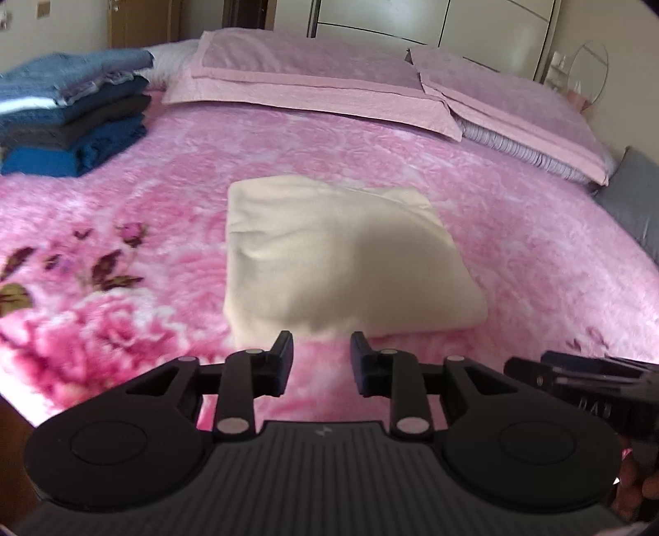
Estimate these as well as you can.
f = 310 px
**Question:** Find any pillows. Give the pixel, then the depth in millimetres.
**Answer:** (x=313, y=78), 598 mm

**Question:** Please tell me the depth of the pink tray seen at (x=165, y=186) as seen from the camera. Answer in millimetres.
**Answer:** I can't find the pink tray in this picture.

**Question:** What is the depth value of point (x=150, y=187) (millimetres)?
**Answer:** Estimated at 361 mm.

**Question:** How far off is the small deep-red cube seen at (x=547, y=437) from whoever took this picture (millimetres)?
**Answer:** This photo doesn't show any small deep-red cube.

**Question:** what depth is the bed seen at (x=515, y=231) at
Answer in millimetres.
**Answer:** The camera is 449 mm from the bed seen at (x=515, y=231).

